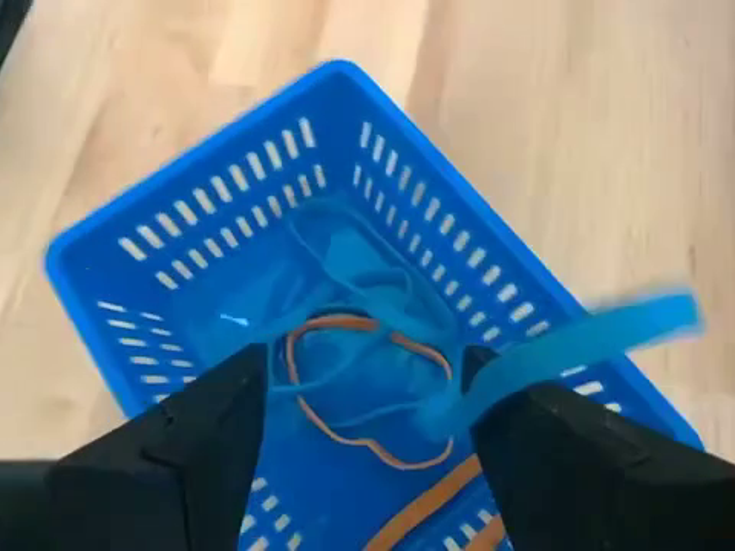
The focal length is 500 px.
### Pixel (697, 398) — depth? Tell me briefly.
The z-distance from the camera to pixel (697, 398) is 18.5 cm.

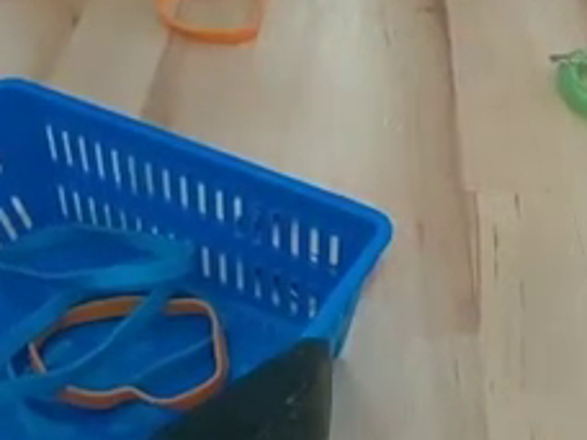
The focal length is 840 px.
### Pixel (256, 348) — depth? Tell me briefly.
The z-distance from the camera to pixel (256, 348) is 28.2 cm.

